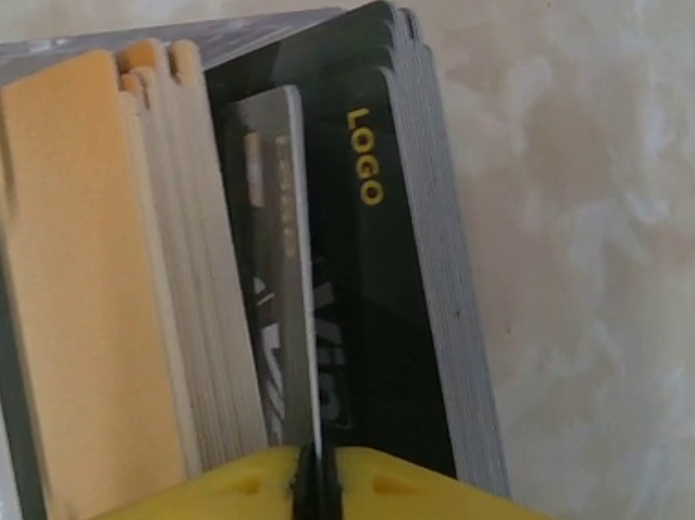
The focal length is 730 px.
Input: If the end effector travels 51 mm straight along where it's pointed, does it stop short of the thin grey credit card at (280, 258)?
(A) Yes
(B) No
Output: B
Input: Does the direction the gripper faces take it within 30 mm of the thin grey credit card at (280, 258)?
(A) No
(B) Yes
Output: B
